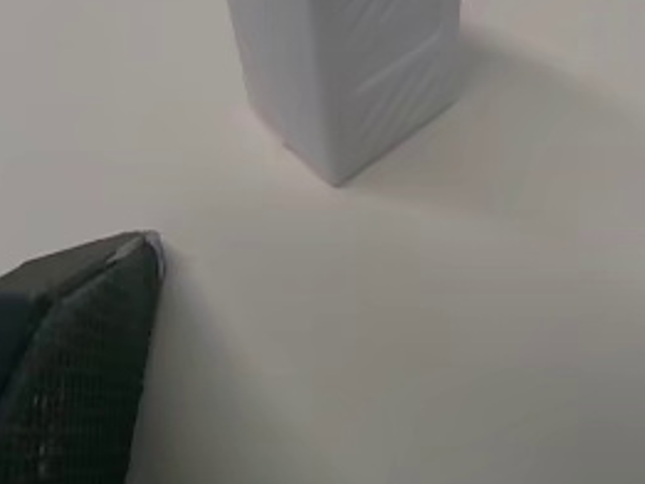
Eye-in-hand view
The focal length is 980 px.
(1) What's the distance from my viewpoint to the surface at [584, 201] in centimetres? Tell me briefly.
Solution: Roughly 10.8 cm.
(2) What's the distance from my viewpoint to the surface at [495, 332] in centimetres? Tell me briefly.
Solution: Roughly 10.1 cm.
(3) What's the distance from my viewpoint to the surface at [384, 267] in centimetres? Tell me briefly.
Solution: Roughly 10.6 cm.
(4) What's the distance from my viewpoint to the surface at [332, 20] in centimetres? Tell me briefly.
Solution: Roughly 9.1 cm.
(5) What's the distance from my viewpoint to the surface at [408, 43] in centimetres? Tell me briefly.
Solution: Roughly 9.9 cm.
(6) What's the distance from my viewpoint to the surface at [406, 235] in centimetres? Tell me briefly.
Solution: Roughly 10.8 cm.
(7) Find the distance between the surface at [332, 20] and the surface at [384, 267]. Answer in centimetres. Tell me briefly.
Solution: Estimated: 2.9 cm.
